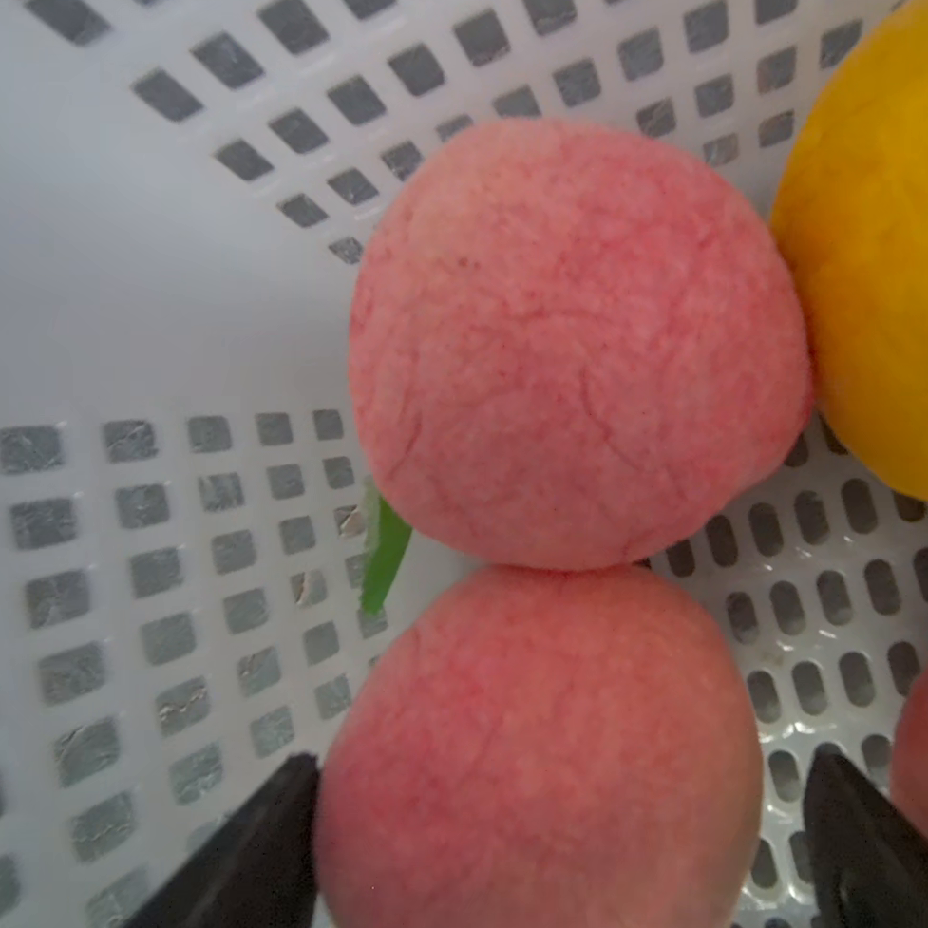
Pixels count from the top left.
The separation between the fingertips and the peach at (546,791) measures 2.1 centimetres.
